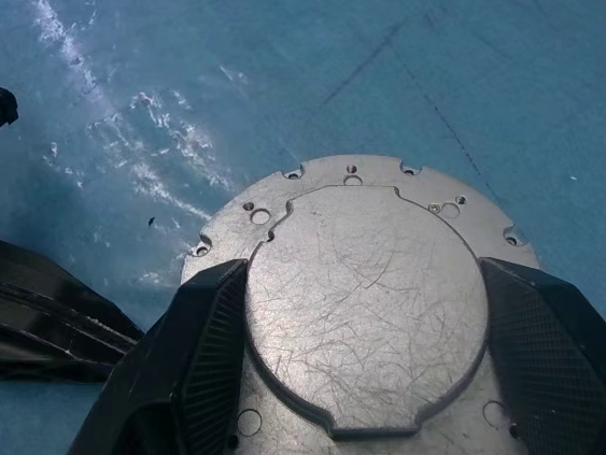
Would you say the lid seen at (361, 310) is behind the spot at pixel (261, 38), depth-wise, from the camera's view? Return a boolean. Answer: False
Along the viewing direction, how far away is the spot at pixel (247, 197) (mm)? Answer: 118
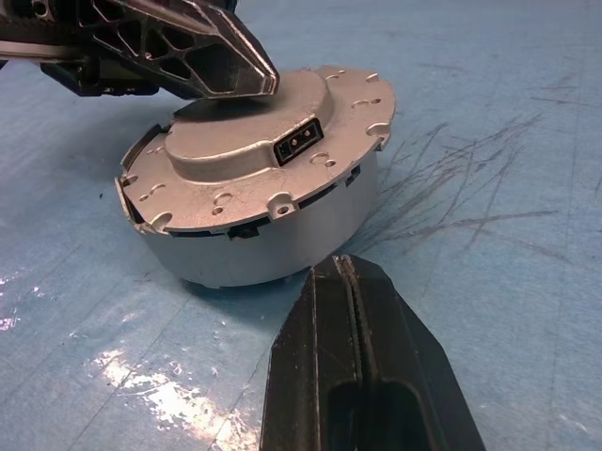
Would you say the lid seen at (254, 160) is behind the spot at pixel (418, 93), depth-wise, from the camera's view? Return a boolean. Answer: False
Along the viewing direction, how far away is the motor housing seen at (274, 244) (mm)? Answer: 103
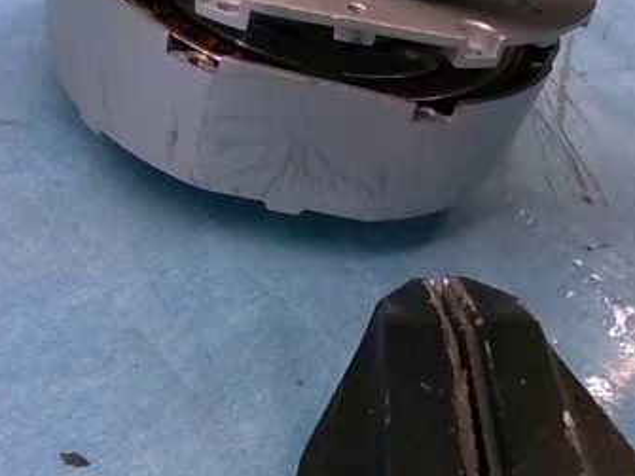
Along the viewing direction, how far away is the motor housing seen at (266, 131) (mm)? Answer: 108
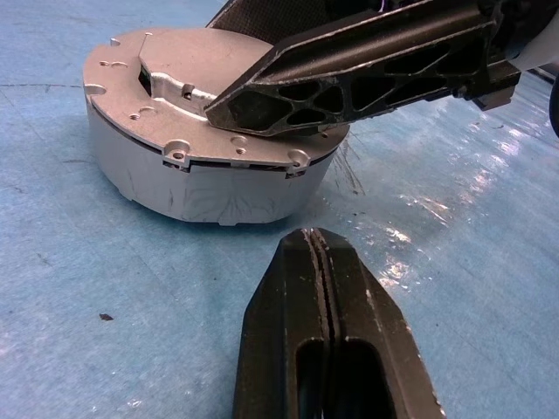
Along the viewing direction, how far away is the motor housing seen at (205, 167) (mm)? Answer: 95
